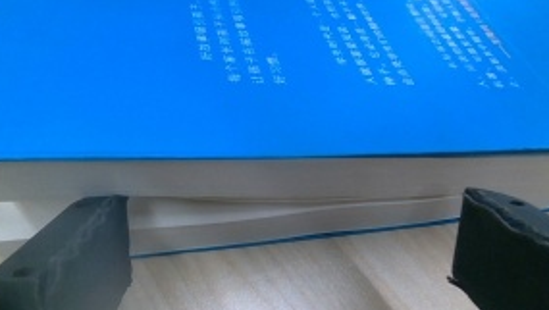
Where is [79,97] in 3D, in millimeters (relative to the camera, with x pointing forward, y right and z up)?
(80, -38, 11)

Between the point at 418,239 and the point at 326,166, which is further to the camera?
the point at 418,239

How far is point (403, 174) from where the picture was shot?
9.2 centimetres

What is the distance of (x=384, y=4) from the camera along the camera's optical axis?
12.9 cm

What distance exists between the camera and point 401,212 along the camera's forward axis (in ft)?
0.411

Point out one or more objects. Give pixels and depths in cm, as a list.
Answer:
- book [282, 52]: 10.0 cm

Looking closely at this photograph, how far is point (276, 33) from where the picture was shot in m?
0.104

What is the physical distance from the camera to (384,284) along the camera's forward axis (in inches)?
4.81

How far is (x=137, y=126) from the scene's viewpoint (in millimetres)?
78

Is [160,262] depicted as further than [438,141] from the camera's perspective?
Yes

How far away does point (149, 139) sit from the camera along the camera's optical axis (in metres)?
0.076

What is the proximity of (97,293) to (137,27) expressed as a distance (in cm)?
5.9

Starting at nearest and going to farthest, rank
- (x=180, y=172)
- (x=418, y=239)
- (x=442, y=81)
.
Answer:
(x=180, y=172) < (x=442, y=81) < (x=418, y=239)

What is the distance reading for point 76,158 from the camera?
0.233 feet

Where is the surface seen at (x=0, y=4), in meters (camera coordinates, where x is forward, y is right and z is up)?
(0.093, -0.062, 0.034)

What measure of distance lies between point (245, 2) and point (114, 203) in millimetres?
64

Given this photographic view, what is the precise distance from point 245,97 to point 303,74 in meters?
0.016
